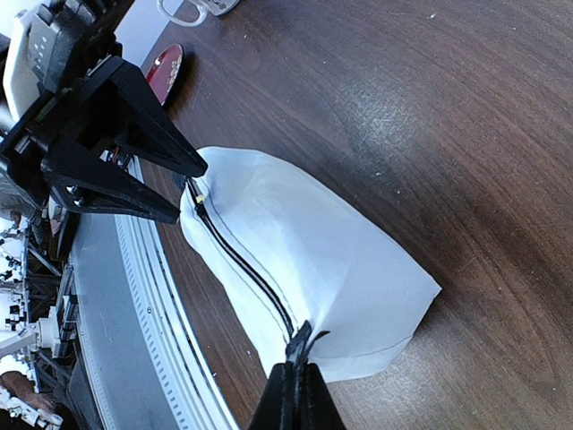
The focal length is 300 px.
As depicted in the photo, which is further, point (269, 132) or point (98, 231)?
point (98, 231)

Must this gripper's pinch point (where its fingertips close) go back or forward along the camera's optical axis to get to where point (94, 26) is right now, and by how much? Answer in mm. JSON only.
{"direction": "back", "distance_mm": 23}

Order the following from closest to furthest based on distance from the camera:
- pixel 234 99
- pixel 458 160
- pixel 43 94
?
1. pixel 43 94
2. pixel 458 160
3. pixel 234 99

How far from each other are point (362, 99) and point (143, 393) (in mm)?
521

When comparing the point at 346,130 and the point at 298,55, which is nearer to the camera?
the point at 346,130

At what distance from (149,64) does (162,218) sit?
1.984 feet

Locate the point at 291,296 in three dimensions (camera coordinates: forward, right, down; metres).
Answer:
(0.110, 0.000, 0.031)

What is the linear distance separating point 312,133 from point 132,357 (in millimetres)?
465

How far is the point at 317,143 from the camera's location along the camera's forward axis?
10.32 inches

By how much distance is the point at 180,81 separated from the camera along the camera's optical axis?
45.5cm

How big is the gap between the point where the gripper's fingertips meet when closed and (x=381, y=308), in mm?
52

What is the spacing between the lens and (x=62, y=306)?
0.760 metres

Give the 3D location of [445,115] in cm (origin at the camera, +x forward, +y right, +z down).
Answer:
(19.4, 11.2, -7.1)

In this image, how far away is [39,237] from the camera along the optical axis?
2.642 metres

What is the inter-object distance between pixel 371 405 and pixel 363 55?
292 mm

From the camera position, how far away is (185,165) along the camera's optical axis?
6.72 inches

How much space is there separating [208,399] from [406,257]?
29.6cm

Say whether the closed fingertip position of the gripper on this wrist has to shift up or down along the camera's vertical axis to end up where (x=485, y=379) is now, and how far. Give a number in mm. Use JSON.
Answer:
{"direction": "down", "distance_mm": 54}

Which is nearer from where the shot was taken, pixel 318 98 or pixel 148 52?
pixel 318 98

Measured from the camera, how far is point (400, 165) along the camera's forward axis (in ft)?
0.695

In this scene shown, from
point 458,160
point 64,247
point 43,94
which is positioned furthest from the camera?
point 64,247

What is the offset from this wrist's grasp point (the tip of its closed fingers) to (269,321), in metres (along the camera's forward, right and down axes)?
(0.024, -0.010, -0.011)

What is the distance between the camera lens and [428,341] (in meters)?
0.179

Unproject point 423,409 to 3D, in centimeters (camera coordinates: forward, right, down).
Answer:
(17.0, 9.4, 13.9)

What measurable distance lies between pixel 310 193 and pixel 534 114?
16.4 centimetres

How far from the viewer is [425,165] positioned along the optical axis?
20.0 cm

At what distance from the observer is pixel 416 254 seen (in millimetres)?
196
